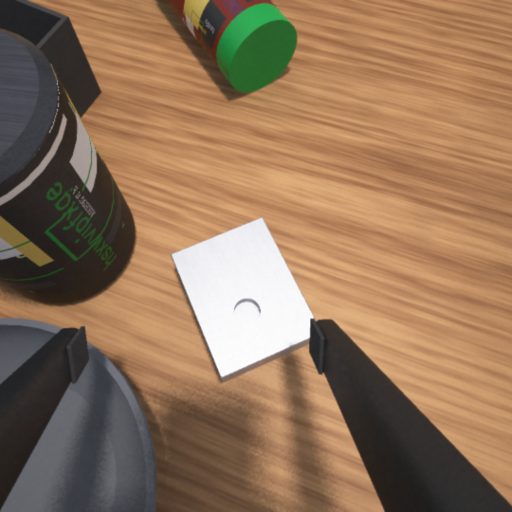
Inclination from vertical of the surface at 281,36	0 degrees
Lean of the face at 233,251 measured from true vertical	90 degrees
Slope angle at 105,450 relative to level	0 degrees
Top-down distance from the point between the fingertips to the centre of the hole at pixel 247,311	3 centimetres
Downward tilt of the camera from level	69 degrees
